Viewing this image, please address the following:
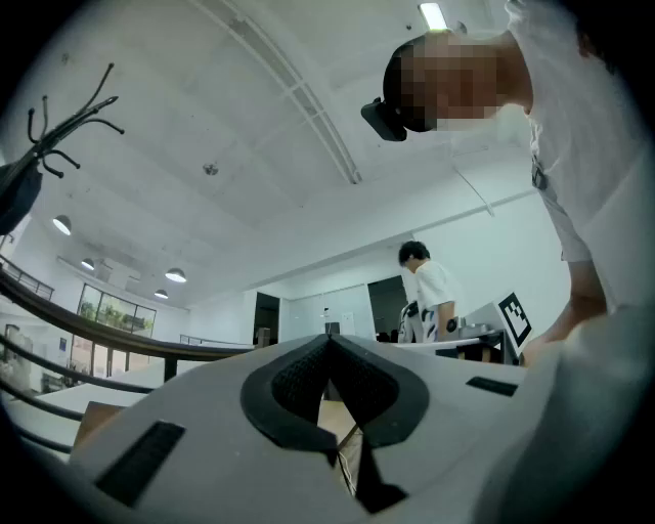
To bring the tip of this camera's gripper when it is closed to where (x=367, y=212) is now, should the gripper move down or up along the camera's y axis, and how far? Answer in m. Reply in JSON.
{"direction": "up", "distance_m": 0.900}

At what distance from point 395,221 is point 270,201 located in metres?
2.880

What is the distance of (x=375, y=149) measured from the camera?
2499 mm

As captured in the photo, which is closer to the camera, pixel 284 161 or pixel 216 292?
pixel 284 161

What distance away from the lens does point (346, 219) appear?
9.082ft

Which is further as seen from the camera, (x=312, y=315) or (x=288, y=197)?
(x=312, y=315)

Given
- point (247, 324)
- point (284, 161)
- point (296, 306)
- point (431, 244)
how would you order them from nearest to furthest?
point (431, 244)
point (284, 161)
point (247, 324)
point (296, 306)

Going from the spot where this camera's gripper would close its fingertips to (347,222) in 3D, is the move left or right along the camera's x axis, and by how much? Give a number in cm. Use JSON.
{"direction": "right", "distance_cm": 33.0}

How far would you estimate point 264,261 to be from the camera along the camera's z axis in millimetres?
3497

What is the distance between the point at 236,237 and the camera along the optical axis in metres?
4.462

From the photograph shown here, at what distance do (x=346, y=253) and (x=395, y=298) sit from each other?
334.2 centimetres

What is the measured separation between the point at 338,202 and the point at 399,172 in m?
1.353

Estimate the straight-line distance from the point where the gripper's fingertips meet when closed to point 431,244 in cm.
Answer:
230.9

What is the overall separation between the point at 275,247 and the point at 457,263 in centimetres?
342.5

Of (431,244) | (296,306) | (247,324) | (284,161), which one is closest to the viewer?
(431,244)

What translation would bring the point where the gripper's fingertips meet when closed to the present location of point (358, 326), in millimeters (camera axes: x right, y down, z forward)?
(858, 1859, 4110)

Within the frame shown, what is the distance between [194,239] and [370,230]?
210.01 inches

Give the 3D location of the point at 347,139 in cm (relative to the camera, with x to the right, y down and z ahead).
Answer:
(33.0, -213.3, 230.8)

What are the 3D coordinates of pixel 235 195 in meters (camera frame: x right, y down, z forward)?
(-2.201, -1.543, 3.205)

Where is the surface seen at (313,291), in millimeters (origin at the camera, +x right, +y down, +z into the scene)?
(-526, 1070, 5363)

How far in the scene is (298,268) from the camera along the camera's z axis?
2.926m

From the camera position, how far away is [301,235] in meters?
3.189

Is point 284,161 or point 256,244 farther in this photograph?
point 256,244

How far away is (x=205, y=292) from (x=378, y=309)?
20.342 ft

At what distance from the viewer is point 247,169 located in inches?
106.06

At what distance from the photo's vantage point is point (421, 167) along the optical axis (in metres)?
2.386

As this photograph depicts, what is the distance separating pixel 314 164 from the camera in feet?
9.221
